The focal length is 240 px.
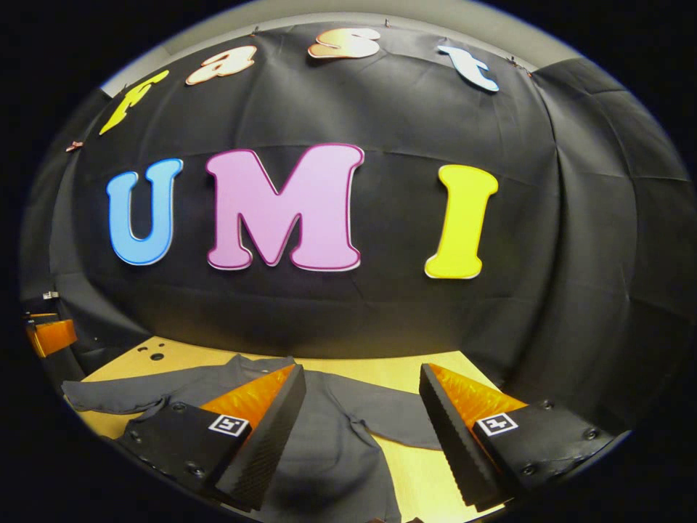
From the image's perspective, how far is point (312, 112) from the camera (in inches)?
18.00

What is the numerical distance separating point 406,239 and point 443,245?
104 mm

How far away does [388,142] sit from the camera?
49.0 centimetres

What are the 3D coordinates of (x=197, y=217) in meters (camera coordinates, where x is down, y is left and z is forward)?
(-0.131, 0.392, 0.503)

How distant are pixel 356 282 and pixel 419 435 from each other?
0.442 m

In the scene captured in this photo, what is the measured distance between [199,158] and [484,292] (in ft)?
3.043

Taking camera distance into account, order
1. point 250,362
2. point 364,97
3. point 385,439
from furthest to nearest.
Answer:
point 250,362, point 364,97, point 385,439

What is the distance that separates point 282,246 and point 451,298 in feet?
1.619

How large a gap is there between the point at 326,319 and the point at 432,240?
371 millimetres

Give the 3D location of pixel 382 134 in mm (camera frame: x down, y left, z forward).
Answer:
(-350, -78, 484)

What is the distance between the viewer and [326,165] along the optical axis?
49.5cm

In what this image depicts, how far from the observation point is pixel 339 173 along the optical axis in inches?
19.80

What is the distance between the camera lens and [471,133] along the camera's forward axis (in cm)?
48.9

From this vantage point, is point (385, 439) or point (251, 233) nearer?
point (385, 439)

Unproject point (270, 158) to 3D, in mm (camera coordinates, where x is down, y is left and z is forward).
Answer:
(-277, 187, 482)

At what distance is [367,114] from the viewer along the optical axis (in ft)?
1.531

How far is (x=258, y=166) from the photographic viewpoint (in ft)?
1.583

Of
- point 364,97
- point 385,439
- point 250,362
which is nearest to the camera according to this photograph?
point 385,439

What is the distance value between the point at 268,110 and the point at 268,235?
1.228 feet

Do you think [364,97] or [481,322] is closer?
[364,97]

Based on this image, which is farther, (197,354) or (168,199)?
(197,354)

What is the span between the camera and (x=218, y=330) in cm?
60.8

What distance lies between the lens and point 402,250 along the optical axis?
56.9 cm
